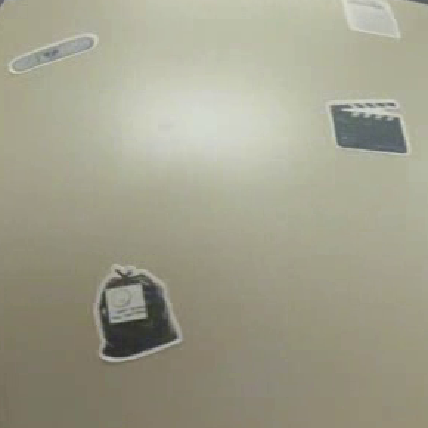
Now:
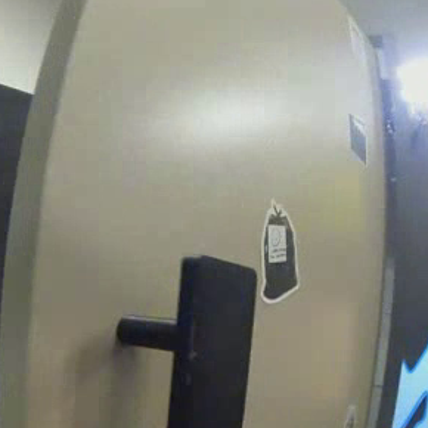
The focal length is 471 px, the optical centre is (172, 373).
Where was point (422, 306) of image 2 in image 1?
hidden
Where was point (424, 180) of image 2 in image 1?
hidden
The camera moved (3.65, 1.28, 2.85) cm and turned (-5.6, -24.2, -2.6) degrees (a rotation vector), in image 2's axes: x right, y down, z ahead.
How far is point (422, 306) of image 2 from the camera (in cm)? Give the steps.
Match in image 1: hidden, so can't triangulate
Estimated depth ≈ 95.6 cm
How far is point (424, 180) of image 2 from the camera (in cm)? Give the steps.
Match in image 1: hidden, so can't triangulate
Estimated depth ≈ 107.0 cm
